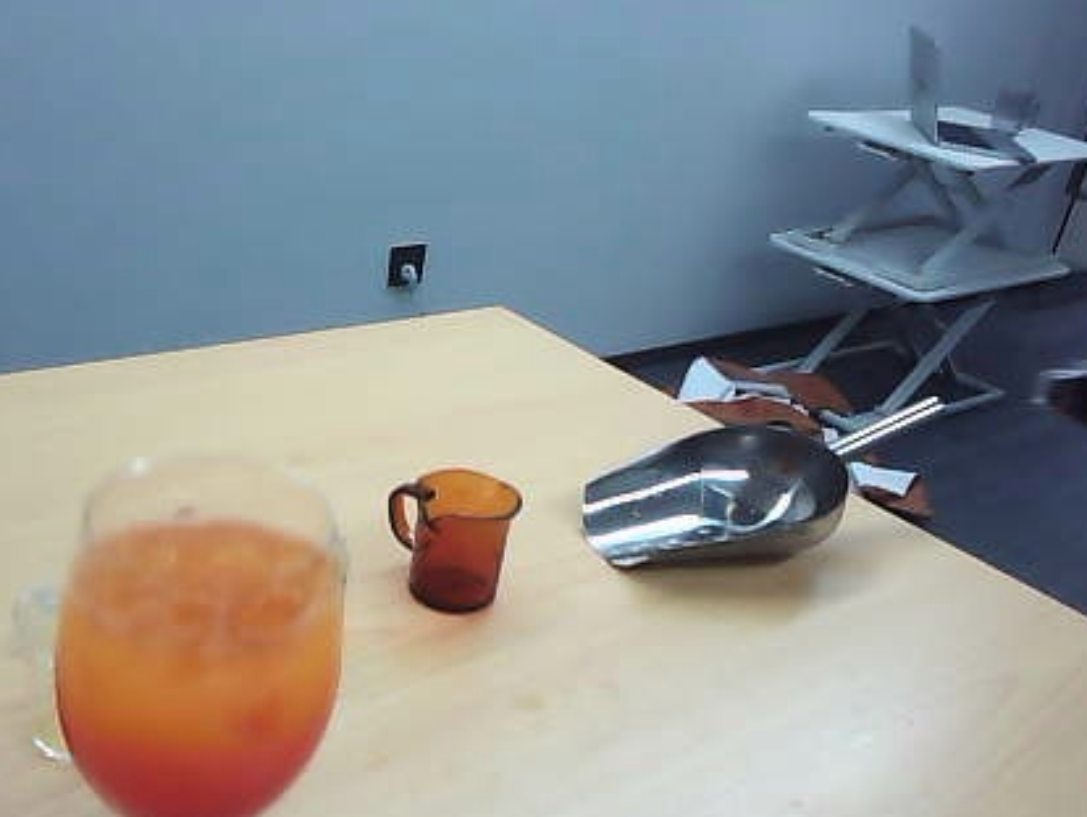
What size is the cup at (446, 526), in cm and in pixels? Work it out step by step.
Physical span ≈ 7.5 cm
Endpoints: (425, 602), (463, 471)
Span in the image = √((463 − 425)² + (602 − 471)²) = 136 px
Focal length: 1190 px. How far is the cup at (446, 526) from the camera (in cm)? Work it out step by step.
Depth = focal length × physical span ÷ span in the image = 1190 × 7.5 ÷ 136 = 65.6 cm
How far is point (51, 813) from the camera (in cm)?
47.6
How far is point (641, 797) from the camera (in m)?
0.536
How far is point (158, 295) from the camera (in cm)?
216.0
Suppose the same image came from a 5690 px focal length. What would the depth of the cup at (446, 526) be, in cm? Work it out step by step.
Depth = focal length × physical span ÷ span in the image = 5690 × 7.5 ÷ 136 = 313.8 cm
